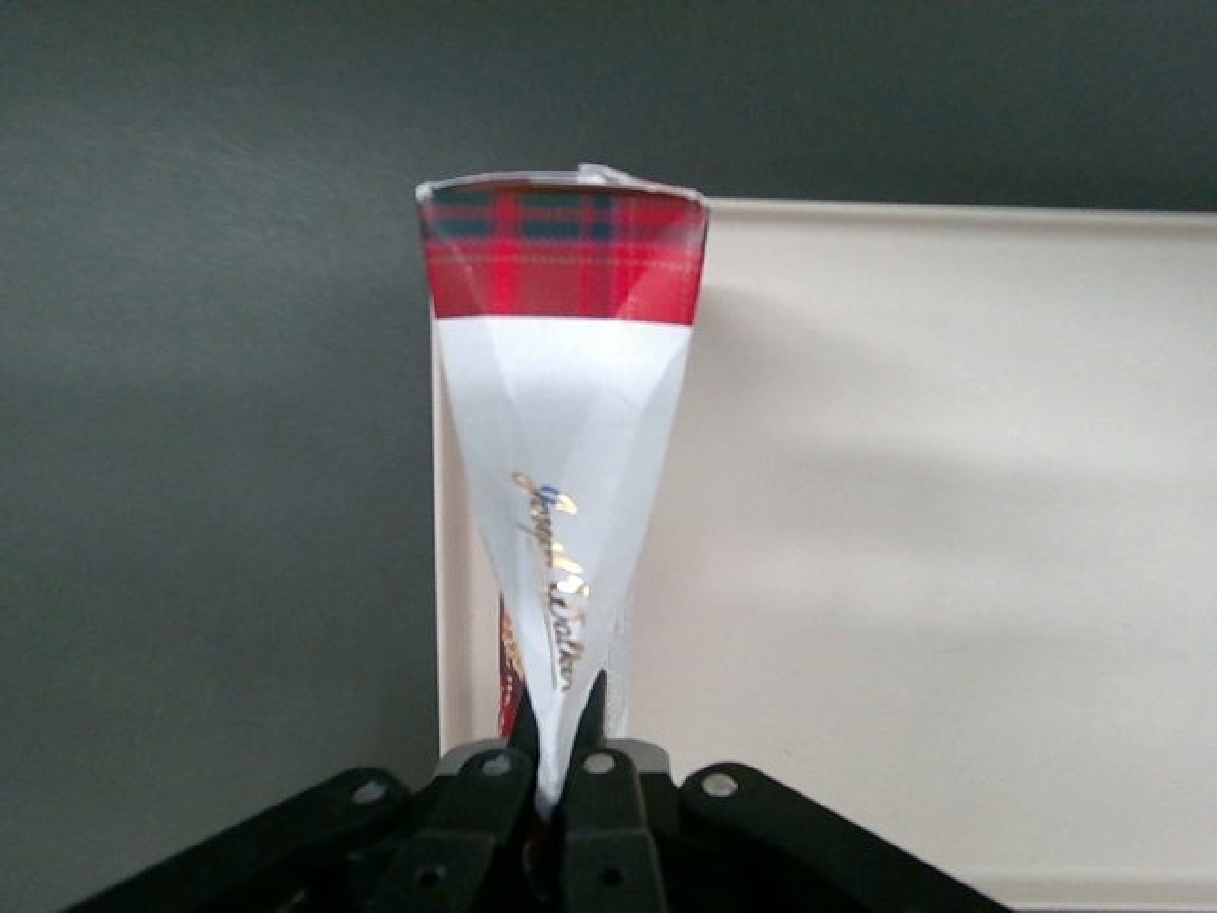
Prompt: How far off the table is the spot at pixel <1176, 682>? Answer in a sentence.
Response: Its height is 0.0 inches.

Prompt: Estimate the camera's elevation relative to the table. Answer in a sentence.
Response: It's 10.7 inches up.

